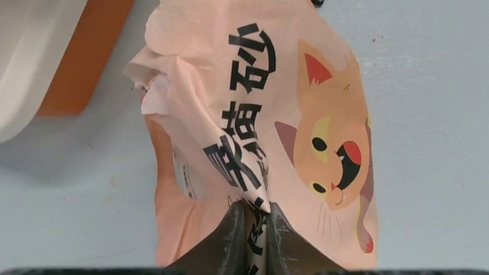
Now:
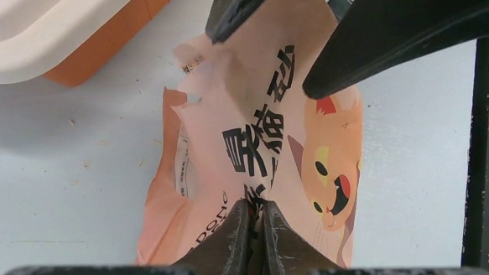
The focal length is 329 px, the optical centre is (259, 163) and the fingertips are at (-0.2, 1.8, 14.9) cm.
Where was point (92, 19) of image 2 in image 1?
[50, 56]
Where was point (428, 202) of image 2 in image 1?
[468, 132]
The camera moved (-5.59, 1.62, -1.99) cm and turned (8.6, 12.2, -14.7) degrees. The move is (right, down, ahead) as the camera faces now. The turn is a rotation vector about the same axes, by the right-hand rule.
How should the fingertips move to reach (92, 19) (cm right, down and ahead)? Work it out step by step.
Same point in image 1: (50, 56)
Lens distortion: small
Corrected for the turn = (50, 56) rotated by (-8.6, -12.2, 14.7) degrees = (-15, 32)
Shift in x = -15 − 92 = -107 px
Pixels from centre = -15 − 259 = -274 px
Depth = (focal length × move right − pixels from centre × move ahead) / shift = (329 × (-5.59) − (-274) × (-1.99)) / (-107) = (-1839.11 − 545.26) / (-107) = -2384.37 / (-107) = 22.3 cm
Right of the camera ≈ -11.5 cm
Down from the camera ≈ -9.8 cm
Offset = (right, down, depth) − fingertips = (-11.5, -9.8, 22.3) − (-0.2, 1.8, 14.9) = (-11.3, -11.6, 7.4) cm
Between the fingers? no
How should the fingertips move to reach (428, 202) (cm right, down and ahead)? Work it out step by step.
Same point in image 1: (468, 132)
Lens distortion: small
Corrected for the turn = (468, 132) rotated by (-8.6, -12.2, 14.7) degrees = (377, 222)
Shift in x = 377 − 428 = -51 px
Pixels from centre = 377 − 259 = 118 px
Depth = (focal length × move right − pixels from centre × move ahead) / shift = (329 × (-5.59) − 118 × (-1.99)) / (-51) = (-1839.11 − (-234.82)) / (-51) = -1604.29 / (-51) = 31.5 cm
Right of the camera ≈ 16.4 cm
Down from the camera ≈ 3.7 cm
Offset = (right, down, depth) − fingertips = (16.4, 3.7, 31.5) − (-0.2, 1.8, 14.9) = (16.6, 1.9, 16.6) cm
Between the fingers? no
